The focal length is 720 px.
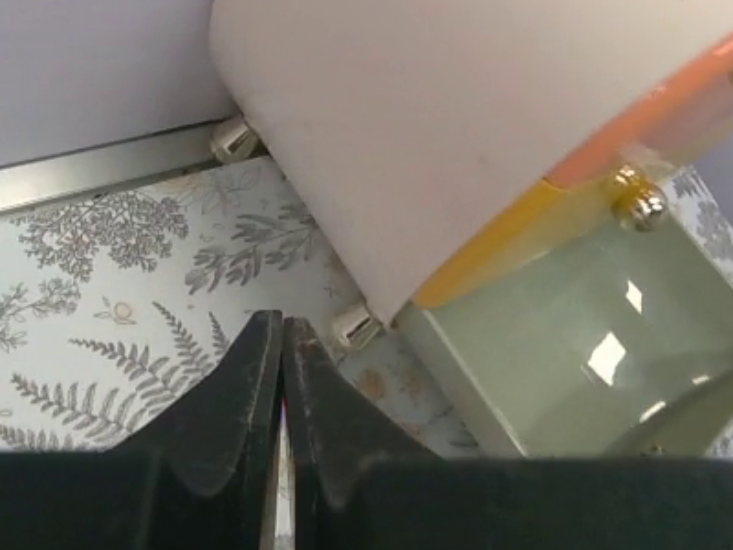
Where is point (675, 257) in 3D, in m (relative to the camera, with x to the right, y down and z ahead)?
(0.176, -0.011, 0.432)

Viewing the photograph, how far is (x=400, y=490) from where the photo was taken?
3.4 centimetres

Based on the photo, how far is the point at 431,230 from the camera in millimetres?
267

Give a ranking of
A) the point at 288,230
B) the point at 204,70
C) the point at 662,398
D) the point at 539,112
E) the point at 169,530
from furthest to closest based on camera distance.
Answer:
the point at 662,398 > the point at 288,230 > the point at 204,70 > the point at 539,112 > the point at 169,530

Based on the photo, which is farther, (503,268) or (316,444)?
(503,268)

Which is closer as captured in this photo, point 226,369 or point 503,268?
point 226,369

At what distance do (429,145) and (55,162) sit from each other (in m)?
0.194

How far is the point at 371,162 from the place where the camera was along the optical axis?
11.10 inches

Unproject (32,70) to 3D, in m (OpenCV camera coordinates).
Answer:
(-0.139, -0.085, 0.281)

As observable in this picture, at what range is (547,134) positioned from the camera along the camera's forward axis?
229 millimetres

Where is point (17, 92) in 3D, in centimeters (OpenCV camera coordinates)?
(-14.8, -7.7, 28.7)

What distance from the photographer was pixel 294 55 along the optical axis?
0.295m

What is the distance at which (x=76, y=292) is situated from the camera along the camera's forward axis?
30.8 cm

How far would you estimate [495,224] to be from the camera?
249 millimetres

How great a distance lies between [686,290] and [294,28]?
27.8cm

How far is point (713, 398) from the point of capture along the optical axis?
1.311 feet

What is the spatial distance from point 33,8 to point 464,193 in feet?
0.569

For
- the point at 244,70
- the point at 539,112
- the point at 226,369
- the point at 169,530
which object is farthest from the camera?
the point at 244,70

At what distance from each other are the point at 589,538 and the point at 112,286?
0.312m

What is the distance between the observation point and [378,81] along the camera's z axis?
0.878 feet

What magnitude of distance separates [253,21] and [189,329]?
5.63 inches

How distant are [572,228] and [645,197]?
3.3 cm

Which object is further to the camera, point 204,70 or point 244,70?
point 204,70
